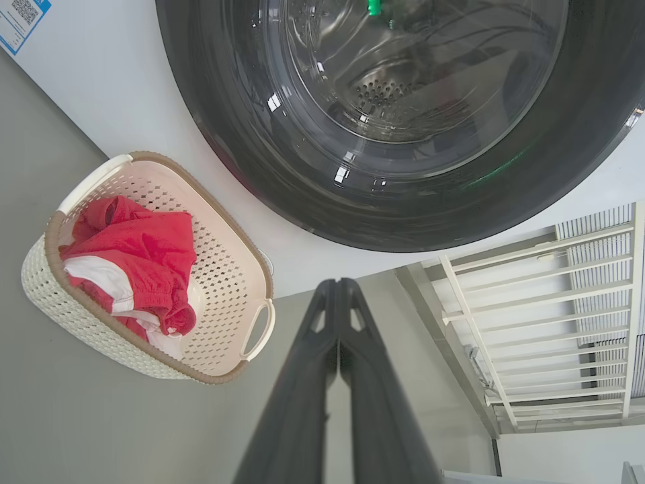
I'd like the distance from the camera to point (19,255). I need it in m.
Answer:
0.380
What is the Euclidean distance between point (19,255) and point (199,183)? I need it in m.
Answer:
0.222
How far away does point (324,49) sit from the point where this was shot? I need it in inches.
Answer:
14.8
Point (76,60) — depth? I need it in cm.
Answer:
40.2
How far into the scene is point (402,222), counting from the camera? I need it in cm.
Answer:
42.6
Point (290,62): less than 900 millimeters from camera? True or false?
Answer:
true
